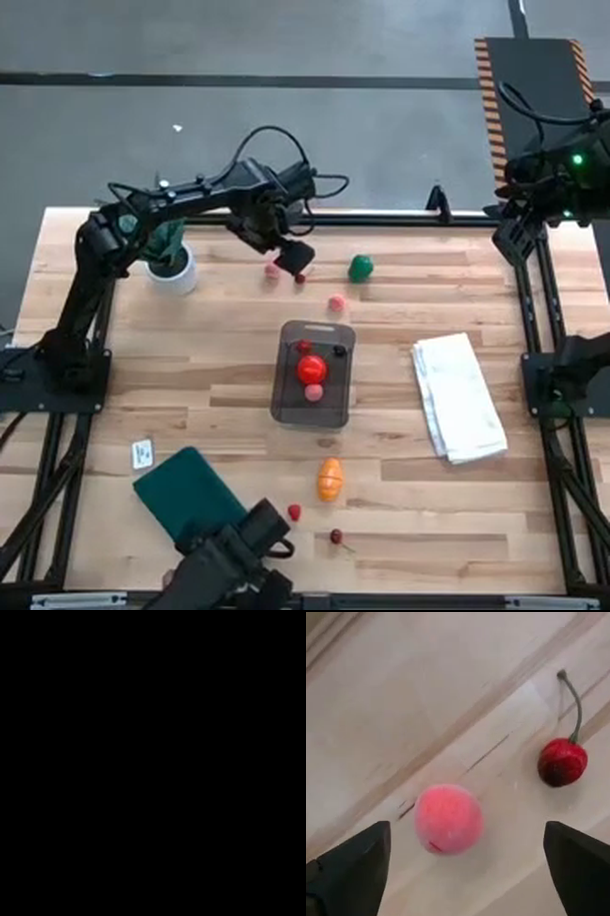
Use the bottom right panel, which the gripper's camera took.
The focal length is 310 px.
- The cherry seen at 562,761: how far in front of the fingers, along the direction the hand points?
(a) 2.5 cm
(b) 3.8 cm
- b
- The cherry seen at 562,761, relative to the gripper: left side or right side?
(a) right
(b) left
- a
